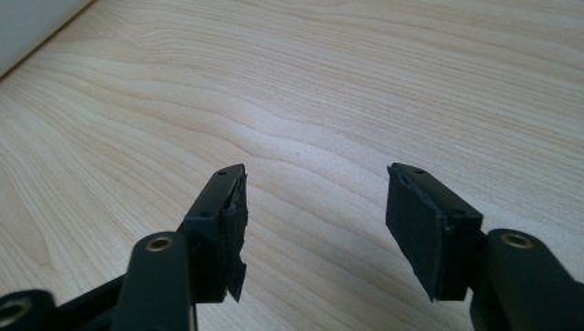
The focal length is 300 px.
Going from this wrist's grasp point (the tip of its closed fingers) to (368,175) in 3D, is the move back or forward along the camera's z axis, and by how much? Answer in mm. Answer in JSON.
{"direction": "forward", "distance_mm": 29}

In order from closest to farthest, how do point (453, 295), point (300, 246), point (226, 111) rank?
point (453, 295)
point (300, 246)
point (226, 111)

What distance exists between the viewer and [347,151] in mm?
150

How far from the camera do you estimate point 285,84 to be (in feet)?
0.59

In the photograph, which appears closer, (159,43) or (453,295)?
(453,295)

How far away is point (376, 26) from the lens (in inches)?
7.35

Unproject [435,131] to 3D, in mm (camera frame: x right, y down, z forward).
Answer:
(70, -16, 145)

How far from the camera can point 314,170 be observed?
0.15 m

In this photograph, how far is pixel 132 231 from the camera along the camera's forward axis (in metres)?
0.15

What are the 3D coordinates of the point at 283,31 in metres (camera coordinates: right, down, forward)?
(-0.006, -0.092, 0.205)

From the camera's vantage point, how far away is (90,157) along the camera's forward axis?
0.19 m

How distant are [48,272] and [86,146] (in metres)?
0.08

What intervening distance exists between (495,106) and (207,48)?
0.18 meters

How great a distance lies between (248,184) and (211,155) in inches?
1.21

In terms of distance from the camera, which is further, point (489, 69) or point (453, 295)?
point (489, 69)

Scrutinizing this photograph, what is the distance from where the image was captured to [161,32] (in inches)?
9.37

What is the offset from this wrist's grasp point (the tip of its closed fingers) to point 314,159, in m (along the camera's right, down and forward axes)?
(0.003, -0.010, 0.039)

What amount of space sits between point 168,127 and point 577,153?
0.676 ft

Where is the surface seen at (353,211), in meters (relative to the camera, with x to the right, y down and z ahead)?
(0.028, 0.021, 0.135)

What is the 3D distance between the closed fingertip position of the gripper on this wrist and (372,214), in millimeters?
37

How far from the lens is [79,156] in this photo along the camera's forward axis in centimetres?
19.1

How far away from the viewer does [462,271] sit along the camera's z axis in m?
0.07

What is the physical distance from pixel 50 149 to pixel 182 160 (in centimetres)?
10.6

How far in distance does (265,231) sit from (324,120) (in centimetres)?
6.6

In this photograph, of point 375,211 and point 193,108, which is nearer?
point 375,211

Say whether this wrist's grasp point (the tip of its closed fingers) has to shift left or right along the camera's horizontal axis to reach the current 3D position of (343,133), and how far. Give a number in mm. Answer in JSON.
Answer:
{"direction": "right", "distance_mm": 18}

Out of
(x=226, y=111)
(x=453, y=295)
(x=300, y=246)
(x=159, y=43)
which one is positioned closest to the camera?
(x=453, y=295)
